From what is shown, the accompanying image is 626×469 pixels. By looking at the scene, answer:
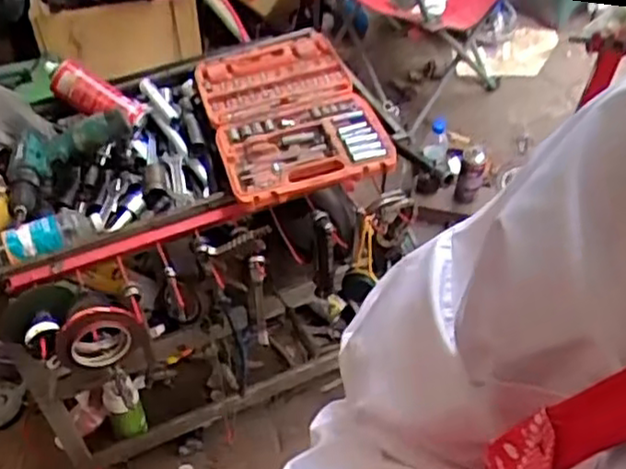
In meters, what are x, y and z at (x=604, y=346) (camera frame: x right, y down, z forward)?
(0.093, 0.036, 0.234)

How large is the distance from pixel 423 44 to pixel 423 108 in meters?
0.24

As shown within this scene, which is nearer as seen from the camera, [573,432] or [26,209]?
[573,432]

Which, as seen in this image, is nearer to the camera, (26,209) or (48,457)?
(26,209)

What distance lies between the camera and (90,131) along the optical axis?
3.413 ft

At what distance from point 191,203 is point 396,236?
34.0 centimetres

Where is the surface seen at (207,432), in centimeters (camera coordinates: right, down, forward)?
(-23.1, 43.5, 155.9)

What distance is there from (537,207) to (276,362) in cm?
142.3

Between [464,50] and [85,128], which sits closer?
[85,128]

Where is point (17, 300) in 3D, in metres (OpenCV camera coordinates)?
(-0.392, 0.087, 0.932)

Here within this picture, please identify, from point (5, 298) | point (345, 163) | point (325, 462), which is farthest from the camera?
point (345, 163)

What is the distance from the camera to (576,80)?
2362 millimetres

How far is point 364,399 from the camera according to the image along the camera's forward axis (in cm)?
34.9

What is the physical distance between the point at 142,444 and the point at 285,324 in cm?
39.9

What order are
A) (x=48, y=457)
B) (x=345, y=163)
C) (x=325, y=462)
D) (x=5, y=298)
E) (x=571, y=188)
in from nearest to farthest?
(x=571, y=188) → (x=325, y=462) → (x=5, y=298) → (x=345, y=163) → (x=48, y=457)

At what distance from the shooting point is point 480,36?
219.1cm

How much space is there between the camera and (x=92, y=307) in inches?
36.71

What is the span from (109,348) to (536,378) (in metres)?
0.84

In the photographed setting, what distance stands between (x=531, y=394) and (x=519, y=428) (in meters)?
0.03

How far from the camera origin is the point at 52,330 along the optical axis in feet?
3.04

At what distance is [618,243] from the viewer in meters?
0.23

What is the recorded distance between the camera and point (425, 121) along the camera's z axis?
2.10m

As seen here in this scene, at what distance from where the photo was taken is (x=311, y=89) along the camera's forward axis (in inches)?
44.92
